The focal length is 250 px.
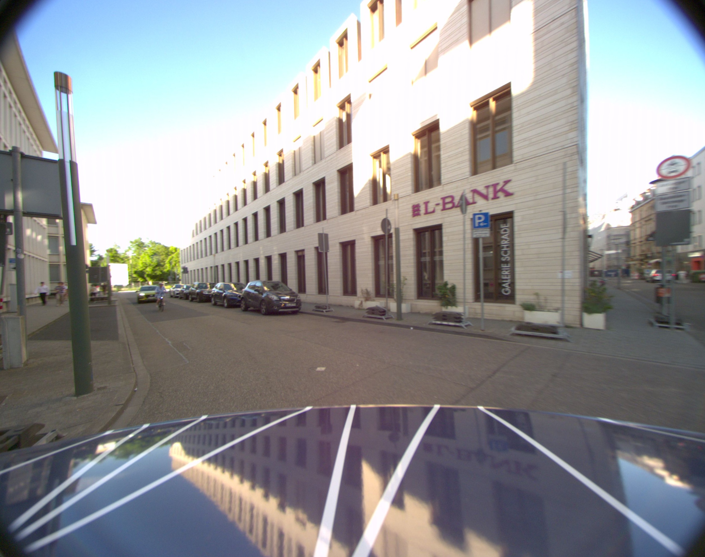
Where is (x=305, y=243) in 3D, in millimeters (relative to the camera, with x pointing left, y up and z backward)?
(3221, 2485, -16394)

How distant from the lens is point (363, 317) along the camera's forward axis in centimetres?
1026

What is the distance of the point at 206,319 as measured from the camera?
11.6 m

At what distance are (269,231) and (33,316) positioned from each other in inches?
554

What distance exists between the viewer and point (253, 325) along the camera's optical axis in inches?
367

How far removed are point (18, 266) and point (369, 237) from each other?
10.6m

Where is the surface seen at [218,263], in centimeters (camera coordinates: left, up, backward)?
(1654, 222, -3024)

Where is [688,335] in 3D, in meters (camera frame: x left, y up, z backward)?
(-8.99, -1.45, -6.66)

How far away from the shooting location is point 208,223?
32.9 metres

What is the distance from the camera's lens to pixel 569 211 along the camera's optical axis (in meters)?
6.83

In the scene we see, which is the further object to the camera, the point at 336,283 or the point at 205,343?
the point at 336,283

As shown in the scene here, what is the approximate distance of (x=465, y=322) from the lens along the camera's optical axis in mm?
8614

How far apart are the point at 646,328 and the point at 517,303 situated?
13.1 feet

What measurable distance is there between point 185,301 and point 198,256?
18.8m

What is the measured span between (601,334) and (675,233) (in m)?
54.8

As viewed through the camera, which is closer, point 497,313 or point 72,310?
point 72,310

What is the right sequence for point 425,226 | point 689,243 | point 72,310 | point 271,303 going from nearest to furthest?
point 72,310
point 425,226
point 271,303
point 689,243

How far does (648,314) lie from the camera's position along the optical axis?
10.1 meters

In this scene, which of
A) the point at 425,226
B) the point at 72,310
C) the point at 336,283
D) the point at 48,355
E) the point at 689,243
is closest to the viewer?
the point at 72,310

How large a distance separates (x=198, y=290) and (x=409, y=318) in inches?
700

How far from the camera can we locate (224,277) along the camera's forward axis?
1168 inches

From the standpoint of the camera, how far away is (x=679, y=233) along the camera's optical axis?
3738 cm

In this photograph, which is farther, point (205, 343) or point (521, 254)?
point (521, 254)
